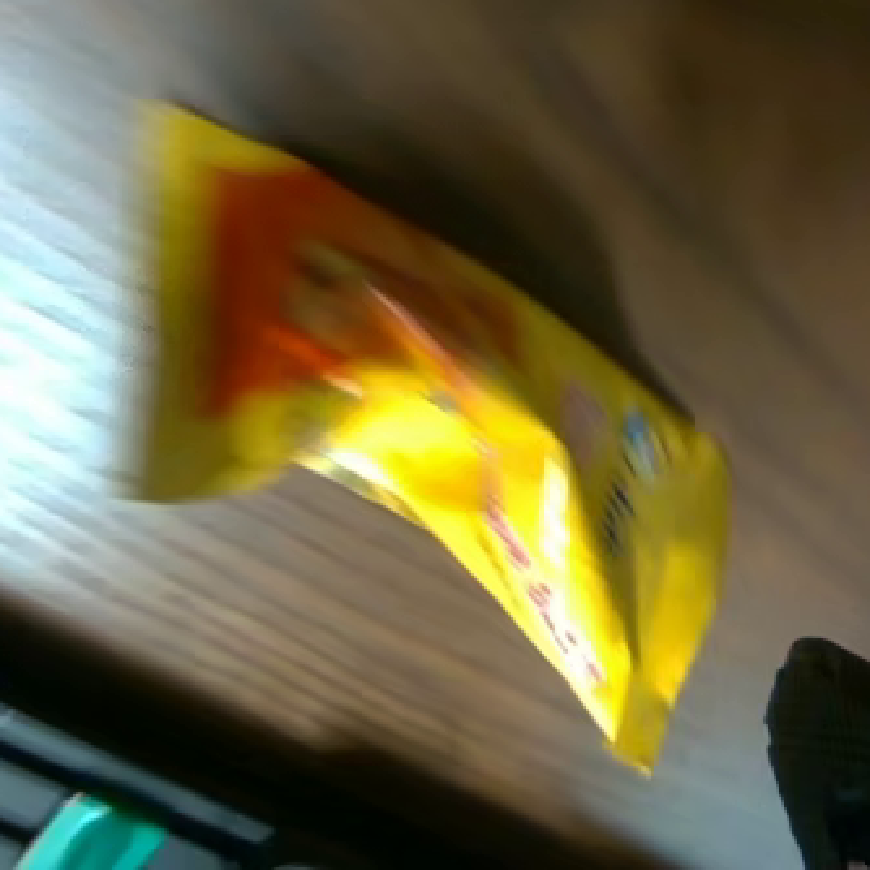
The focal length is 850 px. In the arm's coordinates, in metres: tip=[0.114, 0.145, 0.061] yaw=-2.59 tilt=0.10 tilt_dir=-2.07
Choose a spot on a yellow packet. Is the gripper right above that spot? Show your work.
Yellow packet: pixel (365, 363)
Going straight down, the gripper lands at: (326, 467)
Gap right in the picture ~ 0.005 m
Gap up in the picture ~ 0.029 m
Picture right, in the arm's axes = (cos(yaw), sin(yaw)) = (cos(-2.59), sin(-2.59)) = (-0.852, -0.524)
Picture up, in the arm's axes = (-sin(yaw), cos(yaw)) = (0.524, -0.852)
Move = gap right * picture right + gap up * picture up = 0.005 * (-0.852, -0.524) + 0.029 * (0.524, -0.852) = (0.011, -0.027) m
Goal = tip + move = (0.114, 0.145) + (0.011, -0.027) = (0.125, 0.118) m
Length of the move = sqrt(0.011**2 + (-0.027)**2) = 0.029 m
Lined up (within 0.02 m)? 0.029 >= 0.02, so no
